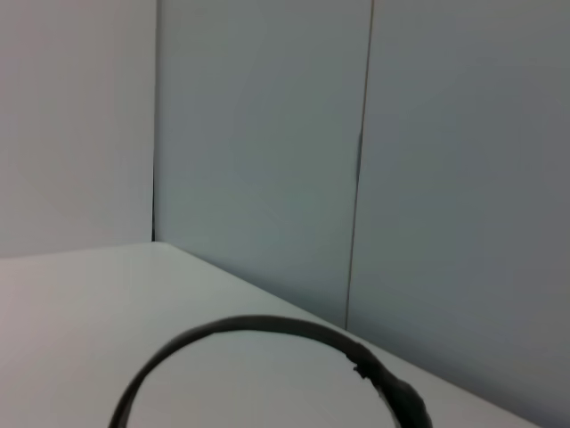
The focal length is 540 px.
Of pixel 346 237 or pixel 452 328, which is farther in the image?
pixel 346 237

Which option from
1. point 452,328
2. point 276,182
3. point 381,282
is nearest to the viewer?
point 452,328

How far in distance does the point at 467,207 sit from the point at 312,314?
21.7 cm

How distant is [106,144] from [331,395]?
1.650 ft

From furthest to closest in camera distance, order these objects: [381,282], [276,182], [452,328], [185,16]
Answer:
[185,16] > [276,182] > [381,282] > [452,328]

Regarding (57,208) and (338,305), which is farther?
(57,208)

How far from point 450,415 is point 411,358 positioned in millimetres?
108

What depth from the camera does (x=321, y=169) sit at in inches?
22.94

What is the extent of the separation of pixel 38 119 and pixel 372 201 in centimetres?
44.6

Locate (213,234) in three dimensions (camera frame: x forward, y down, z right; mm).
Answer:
(740, 27, -107)

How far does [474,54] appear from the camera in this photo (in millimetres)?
442

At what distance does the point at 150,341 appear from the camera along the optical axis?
49.9 centimetres

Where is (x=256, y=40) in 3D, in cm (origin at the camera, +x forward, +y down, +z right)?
(63.0, -20.3, -4.1)

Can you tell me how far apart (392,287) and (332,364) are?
101 mm

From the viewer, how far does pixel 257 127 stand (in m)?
0.647

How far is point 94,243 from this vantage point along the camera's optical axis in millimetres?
784

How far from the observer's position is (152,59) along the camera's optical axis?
778mm

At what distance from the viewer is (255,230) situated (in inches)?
26.59

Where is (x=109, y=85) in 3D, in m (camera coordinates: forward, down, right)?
(0.746, -0.178, -0.248)

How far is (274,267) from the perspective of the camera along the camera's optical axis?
65.6 centimetres

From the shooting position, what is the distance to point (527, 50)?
0.409 meters

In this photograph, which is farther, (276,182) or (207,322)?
(276,182)

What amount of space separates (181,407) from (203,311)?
7.42 inches
